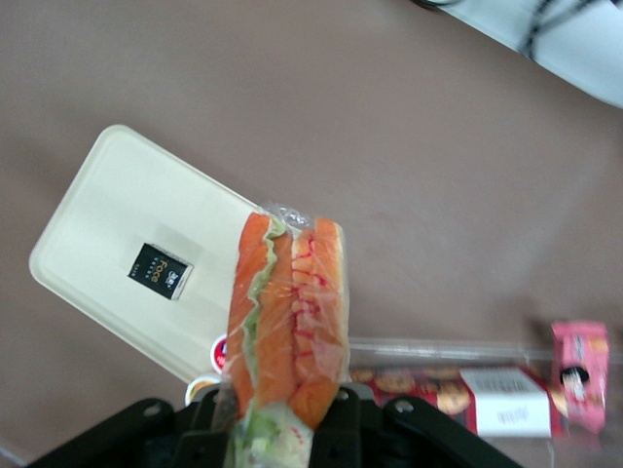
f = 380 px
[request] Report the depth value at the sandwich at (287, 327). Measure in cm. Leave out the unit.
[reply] 11.8
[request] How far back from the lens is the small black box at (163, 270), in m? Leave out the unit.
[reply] 0.515
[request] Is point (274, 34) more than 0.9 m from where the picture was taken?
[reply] nope
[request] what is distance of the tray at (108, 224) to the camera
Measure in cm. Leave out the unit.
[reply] 55.6
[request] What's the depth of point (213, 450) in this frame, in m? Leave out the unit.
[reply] 0.081
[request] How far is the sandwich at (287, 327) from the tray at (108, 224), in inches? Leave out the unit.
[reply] 21.0
